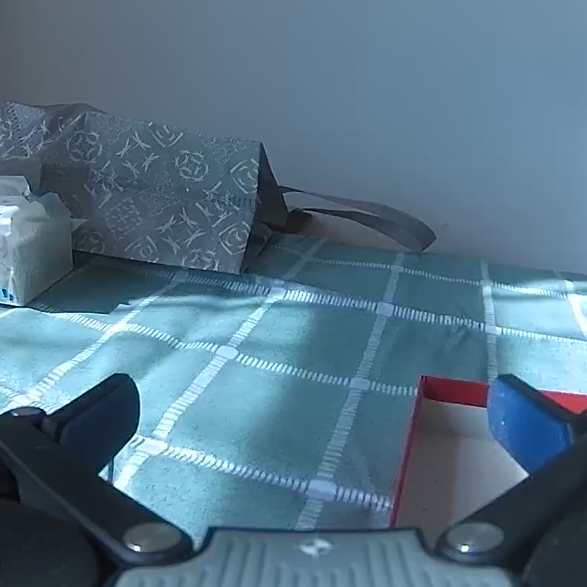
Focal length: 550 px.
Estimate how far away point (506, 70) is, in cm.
64.3
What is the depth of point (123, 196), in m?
0.480
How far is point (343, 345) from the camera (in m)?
0.384
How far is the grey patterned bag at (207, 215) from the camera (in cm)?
46.7
